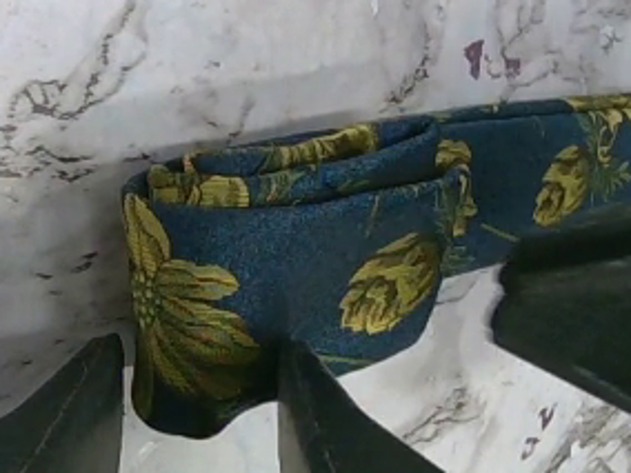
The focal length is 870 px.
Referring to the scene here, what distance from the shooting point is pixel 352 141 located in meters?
0.153

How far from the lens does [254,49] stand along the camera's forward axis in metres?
0.160

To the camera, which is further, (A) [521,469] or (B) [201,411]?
(A) [521,469]

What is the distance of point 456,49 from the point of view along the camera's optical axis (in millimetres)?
203

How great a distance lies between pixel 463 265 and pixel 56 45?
109mm

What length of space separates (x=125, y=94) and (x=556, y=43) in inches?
5.26

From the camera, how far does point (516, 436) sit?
0.281m

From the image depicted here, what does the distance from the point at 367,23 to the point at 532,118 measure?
0.178ft

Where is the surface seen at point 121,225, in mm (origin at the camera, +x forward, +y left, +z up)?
(148, 34, 2)

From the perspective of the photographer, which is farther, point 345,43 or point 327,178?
point 345,43

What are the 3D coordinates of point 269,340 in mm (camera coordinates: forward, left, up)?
(142, 8, -17)

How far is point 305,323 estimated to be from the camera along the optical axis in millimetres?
147

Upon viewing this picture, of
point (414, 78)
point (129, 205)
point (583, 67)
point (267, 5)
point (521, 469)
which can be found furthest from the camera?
point (521, 469)

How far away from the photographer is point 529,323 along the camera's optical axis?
0.458 ft

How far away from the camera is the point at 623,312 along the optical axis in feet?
0.445

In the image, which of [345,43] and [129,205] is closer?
[129,205]

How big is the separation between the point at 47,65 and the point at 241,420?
0.290ft

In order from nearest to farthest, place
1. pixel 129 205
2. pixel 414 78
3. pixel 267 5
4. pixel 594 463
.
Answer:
1. pixel 129 205
2. pixel 267 5
3. pixel 414 78
4. pixel 594 463

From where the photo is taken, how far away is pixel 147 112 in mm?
146

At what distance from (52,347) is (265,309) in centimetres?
3.8

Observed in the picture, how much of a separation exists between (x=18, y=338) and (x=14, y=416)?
0.038 m

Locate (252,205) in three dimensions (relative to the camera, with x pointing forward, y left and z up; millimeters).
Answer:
(134, 10, 5)

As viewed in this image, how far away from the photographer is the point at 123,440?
0.533ft
